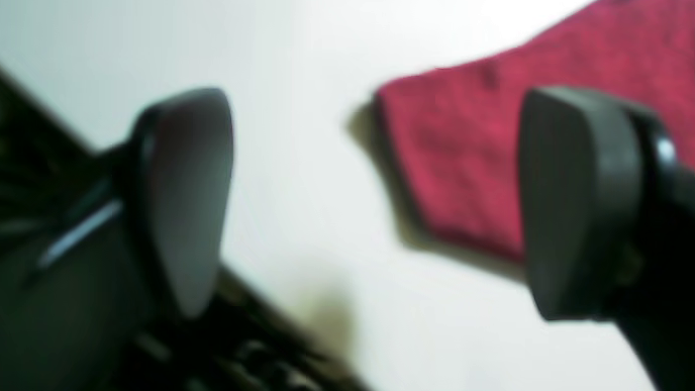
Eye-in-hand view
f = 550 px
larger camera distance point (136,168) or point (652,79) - Point (652,79)
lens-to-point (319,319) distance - 17.1 centimetres
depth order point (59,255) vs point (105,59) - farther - Point (105,59)
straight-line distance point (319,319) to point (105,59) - 11.4 centimetres
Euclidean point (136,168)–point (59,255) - 1.5 centimetres
